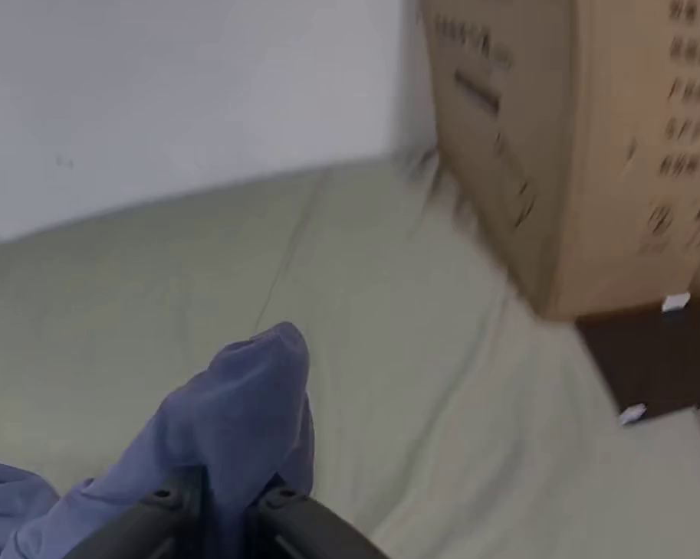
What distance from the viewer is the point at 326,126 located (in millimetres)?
979

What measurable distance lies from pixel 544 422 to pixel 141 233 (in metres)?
0.842

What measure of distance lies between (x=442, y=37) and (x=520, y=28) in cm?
35.5

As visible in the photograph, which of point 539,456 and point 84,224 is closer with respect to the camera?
point 539,456

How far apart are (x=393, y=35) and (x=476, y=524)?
90.1 cm

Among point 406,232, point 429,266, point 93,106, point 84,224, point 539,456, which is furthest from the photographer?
point 84,224

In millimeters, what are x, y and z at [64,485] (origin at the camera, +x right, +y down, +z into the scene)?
(-322, 251, 397)

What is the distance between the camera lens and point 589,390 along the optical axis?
18.15 inches

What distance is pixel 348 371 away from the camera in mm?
517

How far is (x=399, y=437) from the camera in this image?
0.442m

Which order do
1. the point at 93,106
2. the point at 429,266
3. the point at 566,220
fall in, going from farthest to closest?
the point at 93,106 → the point at 429,266 → the point at 566,220

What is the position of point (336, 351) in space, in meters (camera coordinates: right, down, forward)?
(-0.015, 0.089, 0.545)

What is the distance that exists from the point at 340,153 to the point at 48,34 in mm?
759

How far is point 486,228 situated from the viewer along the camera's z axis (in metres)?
0.733

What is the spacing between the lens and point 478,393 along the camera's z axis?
0.476 m

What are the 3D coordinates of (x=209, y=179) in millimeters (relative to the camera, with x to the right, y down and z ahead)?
(-339, -253, 1022)

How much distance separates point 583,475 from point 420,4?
889 mm

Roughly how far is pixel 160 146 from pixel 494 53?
2.548 feet

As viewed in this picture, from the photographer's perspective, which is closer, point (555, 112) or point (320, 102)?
point (555, 112)

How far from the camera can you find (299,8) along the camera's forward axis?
0.812 m

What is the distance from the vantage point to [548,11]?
0.369 metres

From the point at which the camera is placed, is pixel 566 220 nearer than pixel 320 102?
Yes

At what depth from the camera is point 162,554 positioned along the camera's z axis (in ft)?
0.213
